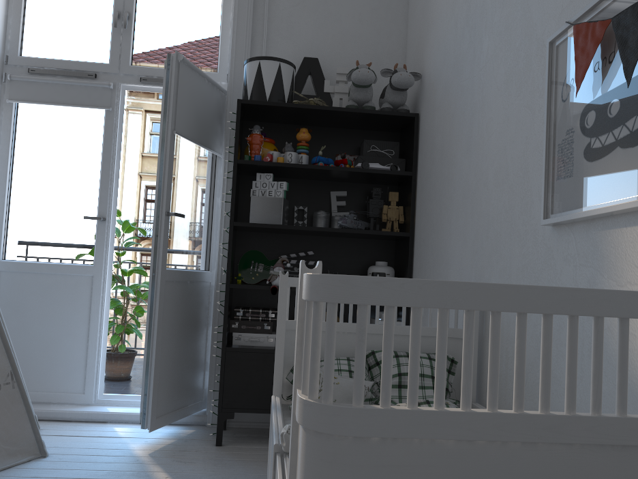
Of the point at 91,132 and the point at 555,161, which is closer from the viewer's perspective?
the point at 555,161

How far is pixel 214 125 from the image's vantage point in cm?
332

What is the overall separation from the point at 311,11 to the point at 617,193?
260cm

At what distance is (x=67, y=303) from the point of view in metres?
3.35

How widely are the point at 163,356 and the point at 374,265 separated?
1211mm

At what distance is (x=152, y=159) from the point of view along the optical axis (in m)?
25.5

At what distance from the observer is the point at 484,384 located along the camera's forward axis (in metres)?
1.96

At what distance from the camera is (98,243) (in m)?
3.38

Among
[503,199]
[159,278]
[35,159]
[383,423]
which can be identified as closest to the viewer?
[383,423]

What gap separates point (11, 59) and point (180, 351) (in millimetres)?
1906

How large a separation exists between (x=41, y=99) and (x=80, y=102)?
0.21 metres

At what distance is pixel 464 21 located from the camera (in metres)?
2.42

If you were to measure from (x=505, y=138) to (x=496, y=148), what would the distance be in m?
0.08

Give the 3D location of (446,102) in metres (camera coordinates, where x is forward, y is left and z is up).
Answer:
(2.61, -0.55, 0.59)

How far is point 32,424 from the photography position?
2556 millimetres

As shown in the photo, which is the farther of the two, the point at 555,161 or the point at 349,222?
the point at 349,222

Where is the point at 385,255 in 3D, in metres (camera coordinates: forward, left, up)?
(3.33, -0.37, -0.09)

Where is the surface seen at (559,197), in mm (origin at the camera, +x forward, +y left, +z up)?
(1475, -588, 102)

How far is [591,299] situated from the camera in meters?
0.69

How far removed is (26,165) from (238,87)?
1267mm

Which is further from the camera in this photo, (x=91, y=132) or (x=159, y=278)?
(x=91, y=132)

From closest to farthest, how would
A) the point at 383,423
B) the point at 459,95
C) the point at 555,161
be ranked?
the point at 383,423 → the point at 555,161 → the point at 459,95

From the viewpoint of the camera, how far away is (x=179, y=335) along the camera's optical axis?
3.04 metres
